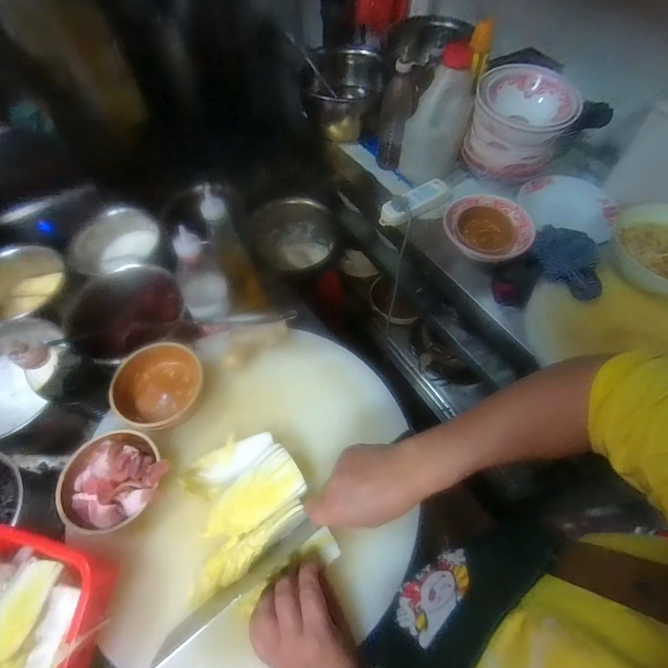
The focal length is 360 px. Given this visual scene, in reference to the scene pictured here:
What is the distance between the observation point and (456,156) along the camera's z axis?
0.840 m

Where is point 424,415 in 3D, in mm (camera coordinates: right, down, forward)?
(305, 276, 1217)

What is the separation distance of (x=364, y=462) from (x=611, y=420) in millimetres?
205

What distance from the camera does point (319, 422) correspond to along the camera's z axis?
1.619 ft

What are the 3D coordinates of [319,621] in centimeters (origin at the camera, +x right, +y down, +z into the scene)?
(-1.3, 26.5, 33.1)

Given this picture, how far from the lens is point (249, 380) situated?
51.8cm

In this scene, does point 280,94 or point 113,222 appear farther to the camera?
point 280,94

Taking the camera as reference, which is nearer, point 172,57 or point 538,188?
point 538,188

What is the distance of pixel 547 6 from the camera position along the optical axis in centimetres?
88.7

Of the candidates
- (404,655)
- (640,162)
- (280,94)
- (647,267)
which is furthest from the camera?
(280,94)

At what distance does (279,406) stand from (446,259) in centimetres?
45.8

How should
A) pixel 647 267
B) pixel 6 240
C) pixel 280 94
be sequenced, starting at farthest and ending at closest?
pixel 280 94 → pixel 6 240 → pixel 647 267

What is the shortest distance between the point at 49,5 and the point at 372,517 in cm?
189.3

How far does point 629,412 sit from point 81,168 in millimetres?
1856

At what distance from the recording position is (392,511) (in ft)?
1.087

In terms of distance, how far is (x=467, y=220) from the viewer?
0.737 m

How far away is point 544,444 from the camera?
0.315 metres

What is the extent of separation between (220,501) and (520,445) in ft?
1.073

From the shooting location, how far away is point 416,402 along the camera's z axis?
1.224 m

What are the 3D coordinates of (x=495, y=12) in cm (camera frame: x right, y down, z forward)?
(45.3, -90.2, 100.9)

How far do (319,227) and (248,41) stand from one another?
987 mm

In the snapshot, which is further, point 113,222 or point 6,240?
point 6,240

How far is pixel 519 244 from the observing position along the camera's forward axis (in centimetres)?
71.3
